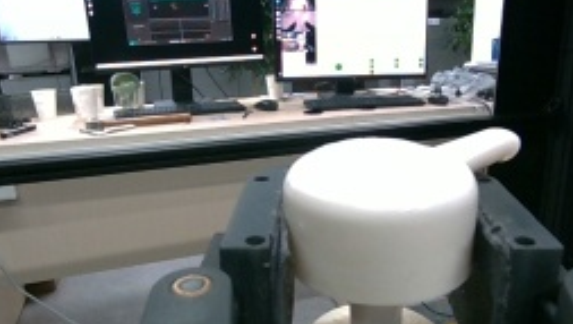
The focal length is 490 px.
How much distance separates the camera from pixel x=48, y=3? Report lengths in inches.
It's 148.2 in away.
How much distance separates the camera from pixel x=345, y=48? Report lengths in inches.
It's 72.8 in away.
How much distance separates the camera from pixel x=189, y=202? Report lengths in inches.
It's 61.8 in away.
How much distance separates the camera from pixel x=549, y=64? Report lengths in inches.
It's 49.9 in away.
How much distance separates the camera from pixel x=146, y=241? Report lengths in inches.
It's 61.6 in away.
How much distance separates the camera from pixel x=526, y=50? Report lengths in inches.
It's 49.4 in away.
